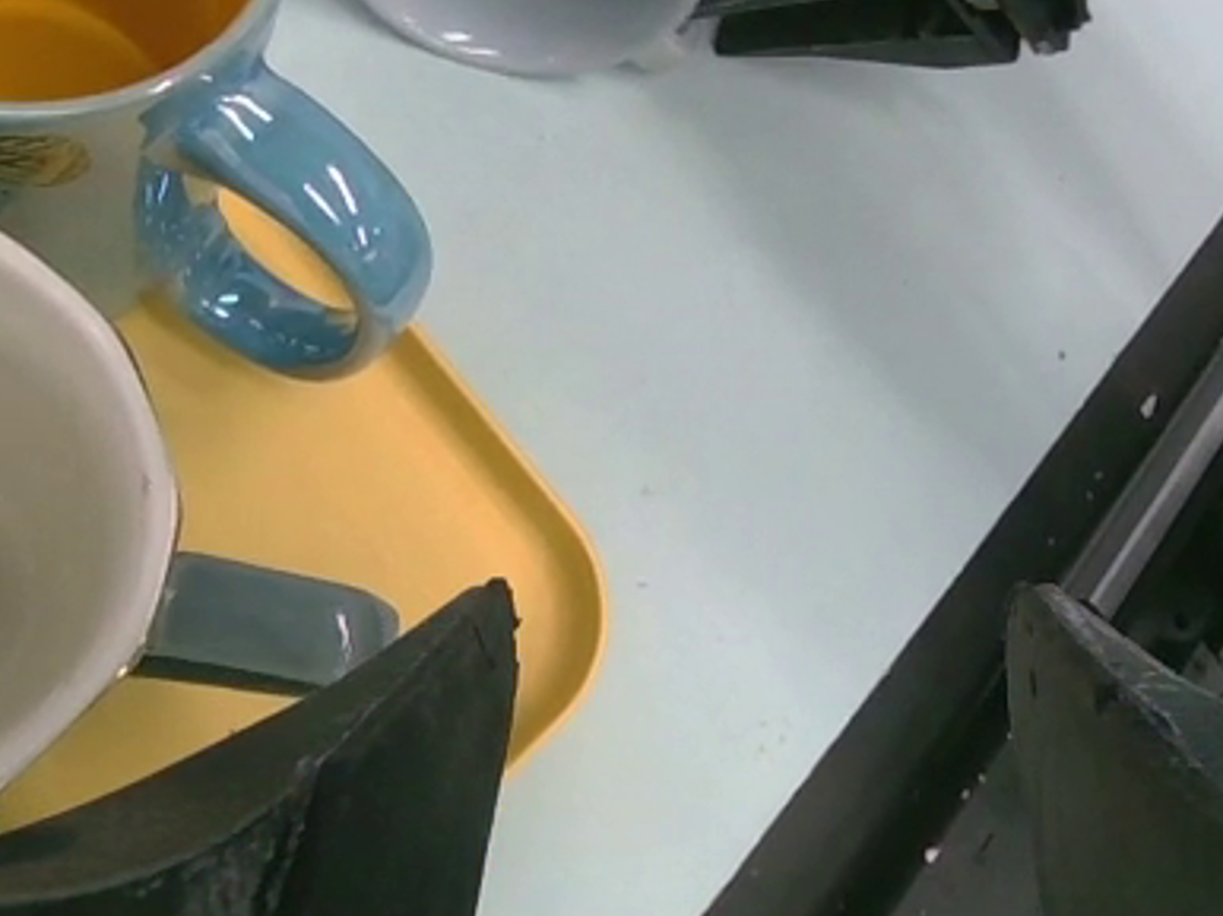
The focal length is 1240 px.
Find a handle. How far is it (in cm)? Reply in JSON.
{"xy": [242, 625], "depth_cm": 17.3}
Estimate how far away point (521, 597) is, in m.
0.295
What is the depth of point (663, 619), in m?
0.318
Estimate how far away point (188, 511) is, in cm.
26.2
